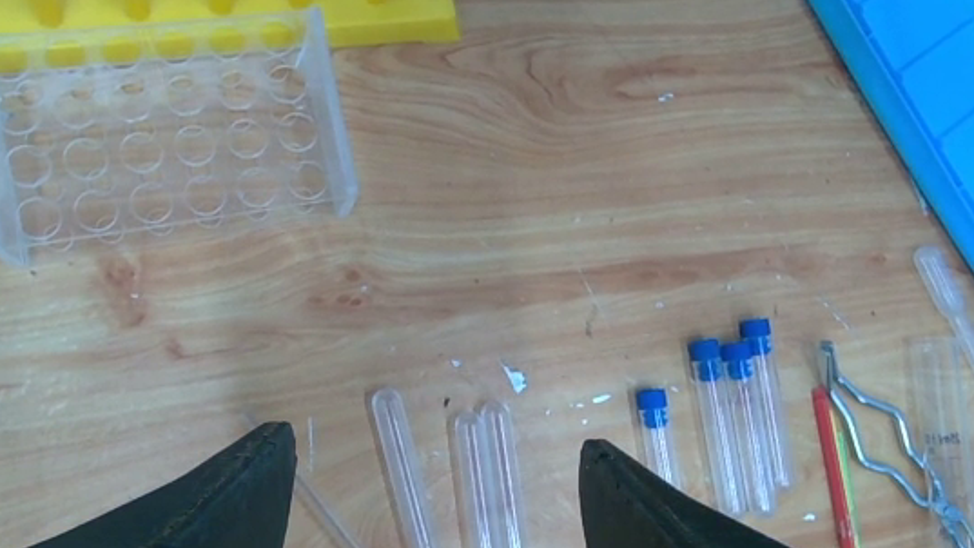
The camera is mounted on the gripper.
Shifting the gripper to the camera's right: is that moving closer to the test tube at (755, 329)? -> yes
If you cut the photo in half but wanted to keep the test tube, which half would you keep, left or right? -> right
